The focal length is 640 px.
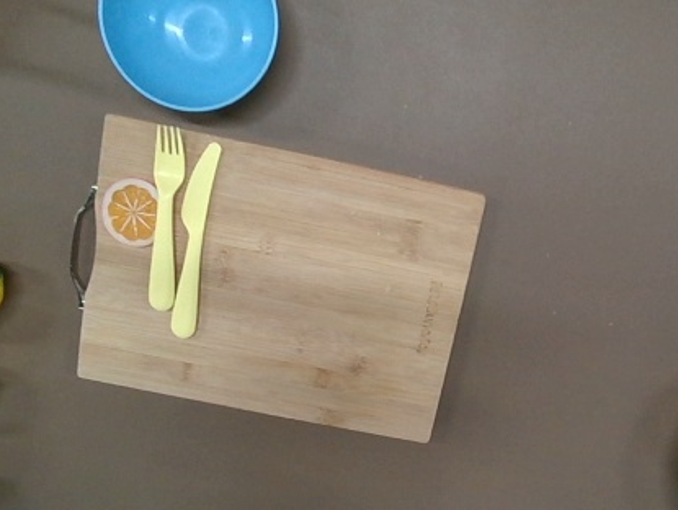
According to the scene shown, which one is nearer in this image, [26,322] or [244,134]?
[244,134]

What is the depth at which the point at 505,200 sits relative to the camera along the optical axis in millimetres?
558

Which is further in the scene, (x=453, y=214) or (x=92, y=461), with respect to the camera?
(x=92, y=461)

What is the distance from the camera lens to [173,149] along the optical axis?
56.1 centimetres

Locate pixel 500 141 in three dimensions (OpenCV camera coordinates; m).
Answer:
(0.143, -0.100, 0.551)

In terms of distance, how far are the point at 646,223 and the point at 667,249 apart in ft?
0.107

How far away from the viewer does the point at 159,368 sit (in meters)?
0.597

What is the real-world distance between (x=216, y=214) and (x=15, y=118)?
0.622ft

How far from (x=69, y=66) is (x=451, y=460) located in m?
0.491

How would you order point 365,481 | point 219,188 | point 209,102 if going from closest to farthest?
point 209,102 → point 219,188 → point 365,481

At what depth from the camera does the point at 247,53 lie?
0.541 metres

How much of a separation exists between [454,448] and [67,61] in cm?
48.8

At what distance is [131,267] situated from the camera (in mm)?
582

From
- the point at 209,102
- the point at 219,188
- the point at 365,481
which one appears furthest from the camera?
the point at 365,481

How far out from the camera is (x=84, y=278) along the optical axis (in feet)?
1.964

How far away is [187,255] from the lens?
574mm

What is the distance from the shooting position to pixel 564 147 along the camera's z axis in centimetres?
54.7

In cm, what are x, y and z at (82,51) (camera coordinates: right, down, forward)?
(-21.4, -17.0, 57.3)

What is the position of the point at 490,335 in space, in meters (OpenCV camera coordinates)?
(0.142, 0.075, 0.576)

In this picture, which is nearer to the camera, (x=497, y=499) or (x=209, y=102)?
(x=209, y=102)

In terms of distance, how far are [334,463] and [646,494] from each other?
1.028 feet

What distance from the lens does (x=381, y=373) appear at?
22.74 inches

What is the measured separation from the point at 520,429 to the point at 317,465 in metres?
0.199
